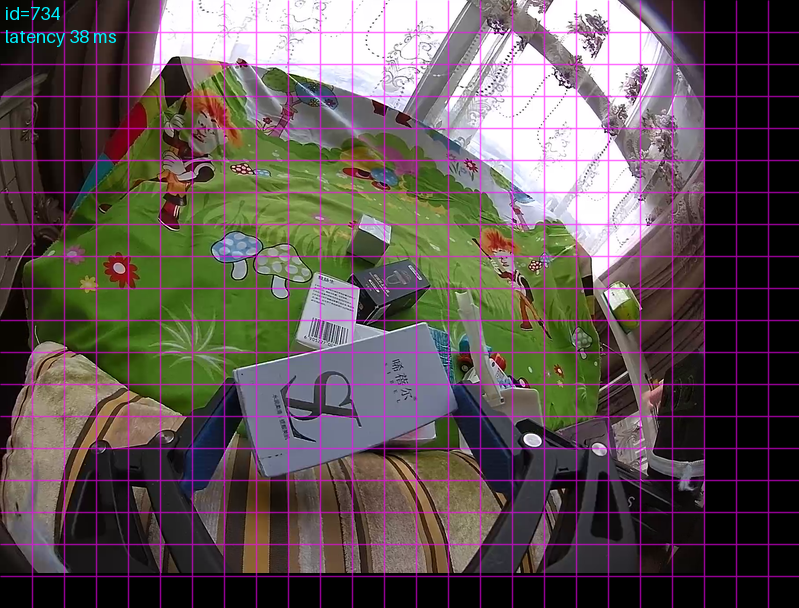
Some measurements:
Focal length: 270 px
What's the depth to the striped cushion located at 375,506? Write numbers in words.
Eleven centimetres.
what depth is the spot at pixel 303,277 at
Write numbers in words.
Twenty-six centimetres.
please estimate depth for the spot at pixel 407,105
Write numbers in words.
Fifty-two centimetres.
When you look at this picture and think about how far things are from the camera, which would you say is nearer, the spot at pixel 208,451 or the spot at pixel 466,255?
The spot at pixel 208,451.
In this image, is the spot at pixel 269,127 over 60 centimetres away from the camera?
No.
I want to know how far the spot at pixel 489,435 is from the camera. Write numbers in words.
Seven centimetres.
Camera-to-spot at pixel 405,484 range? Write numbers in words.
Thirteen centimetres.
